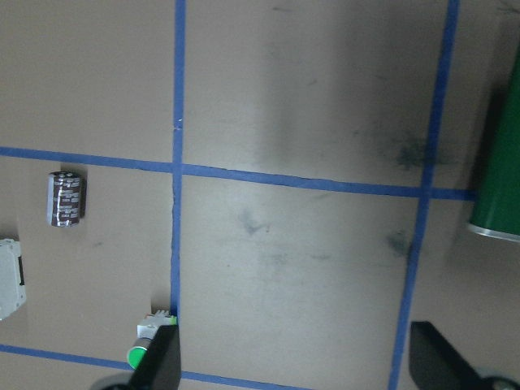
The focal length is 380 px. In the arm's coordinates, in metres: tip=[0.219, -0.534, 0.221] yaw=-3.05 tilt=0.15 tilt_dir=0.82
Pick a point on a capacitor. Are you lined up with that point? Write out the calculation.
Capacitor: at (63, 190)
Spot straight below the gripper: (300, 208)
Gap right in the picture ≈ -0.229 m
Gap up in the picture ≈ 0.021 m
Picture right, in the arm's axes = (cos(yaw), sin(yaw)) = (cos(-3.05), sin(-3.05)) = (-0.996, -0.091)
Picture up, in the arm's axes = (-sin(yaw), cos(yaw)) = (0.091, -0.996)
Move = gap right · picture right + gap up · picture up = -0.229 · (-0.996, -0.091) + 0.021 · (0.091, -0.996) = (0.230, 0.000) m
New position = tip + move = (0.219, -0.534) + (0.230, 0.000) = (0.449, -0.534) m
Distance to move = √(0.230² + 0.000²) = 0.230 m
Lined up (within 0.02 m)? 0.230 ≥ 0.02, so no
